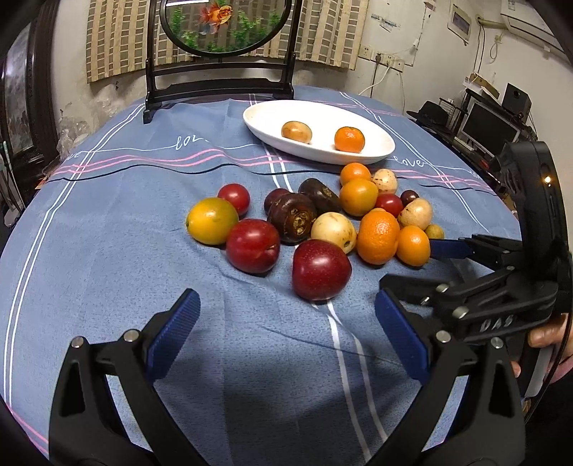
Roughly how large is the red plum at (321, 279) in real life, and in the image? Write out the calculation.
Actual size ≈ 4.1 cm
Edge pixels: (320, 301), (324, 239)
Apparent size = sqrt((324 - 320)^2 + (301 - 239)^2) = 62 px
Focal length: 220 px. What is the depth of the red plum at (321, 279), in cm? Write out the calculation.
Distance = focal length * actual size / apparent size = 220 * 4.1 / 62 = 14.5 cm
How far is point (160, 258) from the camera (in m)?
0.154
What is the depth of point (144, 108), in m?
0.407
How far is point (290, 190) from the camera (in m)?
0.245
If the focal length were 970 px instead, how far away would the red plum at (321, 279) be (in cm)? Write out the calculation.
Distance = focal length * actual size / apparent size = 970 * 4.1 / 62 = 64.1 cm
